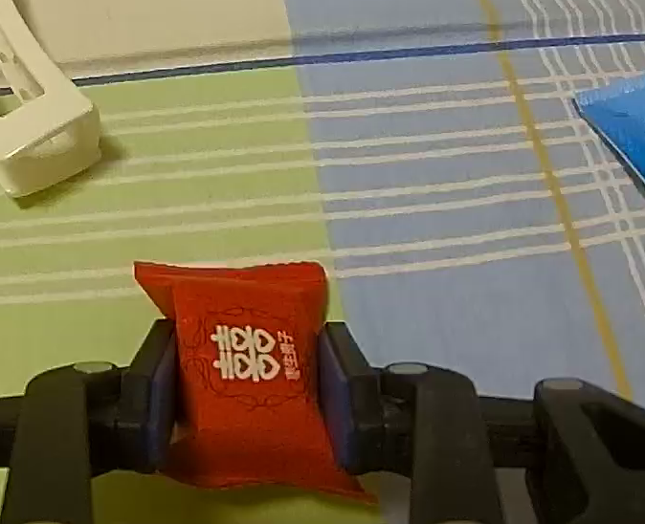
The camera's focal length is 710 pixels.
<question>Is the point at (192, 73) located more distant from the camera compared to the point at (278, 442)?
A) No
B) Yes</question>
<answer>B</answer>
<question>What distance separates the red candy packet at pixel (250, 369) from the camera?
A) 50.2 centimeters
B) 26.6 centimeters
C) 94.7 centimeters
D) 14.1 centimeters</question>
<answer>D</answer>
<question>Find the depth of the point at (73, 31).
A) 22.1 centimeters
B) 13.5 centimeters</question>
<answer>A</answer>
<question>Based on this photo, what's the distance between the point at (278, 442) and the red candy packet at pixel (250, 369)?
A) 1.6 centimeters
B) 3.2 centimeters</question>
<answer>A</answer>
